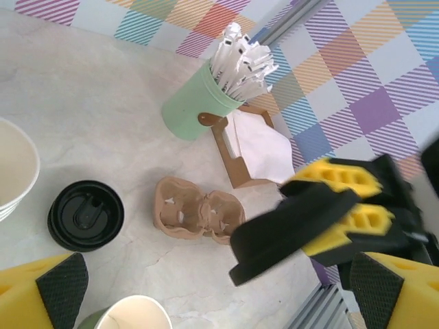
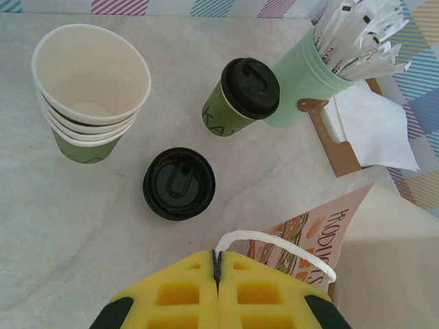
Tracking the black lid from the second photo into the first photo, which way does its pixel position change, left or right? Left.
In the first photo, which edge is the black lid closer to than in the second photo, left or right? Left.
